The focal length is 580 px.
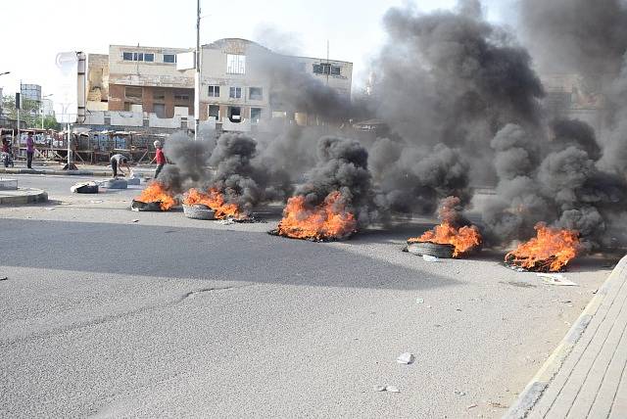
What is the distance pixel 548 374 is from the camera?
4.16 metres

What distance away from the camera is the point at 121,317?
5.55 metres

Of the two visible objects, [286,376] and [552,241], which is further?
[552,241]

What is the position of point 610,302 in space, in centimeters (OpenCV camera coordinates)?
(322, 100, 627)

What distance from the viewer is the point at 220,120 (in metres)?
47.1

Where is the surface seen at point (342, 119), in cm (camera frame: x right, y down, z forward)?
(75, -232, 1496)

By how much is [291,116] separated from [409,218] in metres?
4.43

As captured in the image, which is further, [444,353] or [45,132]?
[45,132]

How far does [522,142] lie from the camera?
34.5 ft

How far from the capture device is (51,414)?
3582 mm

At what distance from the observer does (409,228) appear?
42.9 ft

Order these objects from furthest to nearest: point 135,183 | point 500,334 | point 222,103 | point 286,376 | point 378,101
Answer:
point 222,103, point 135,183, point 378,101, point 500,334, point 286,376

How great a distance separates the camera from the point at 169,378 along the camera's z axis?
4238 millimetres

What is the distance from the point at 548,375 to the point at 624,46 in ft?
32.9

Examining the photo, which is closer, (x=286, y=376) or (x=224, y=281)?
(x=286, y=376)

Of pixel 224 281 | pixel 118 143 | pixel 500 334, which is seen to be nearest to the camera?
pixel 500 334

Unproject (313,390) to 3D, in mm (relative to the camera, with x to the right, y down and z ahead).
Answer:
(4, 1301, 4168)

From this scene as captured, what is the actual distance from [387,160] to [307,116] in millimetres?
2988

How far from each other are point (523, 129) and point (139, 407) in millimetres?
9352

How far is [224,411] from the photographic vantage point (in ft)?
12.3

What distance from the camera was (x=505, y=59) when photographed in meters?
12.3

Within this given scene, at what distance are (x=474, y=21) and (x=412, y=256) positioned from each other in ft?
19.8

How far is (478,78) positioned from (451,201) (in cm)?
330
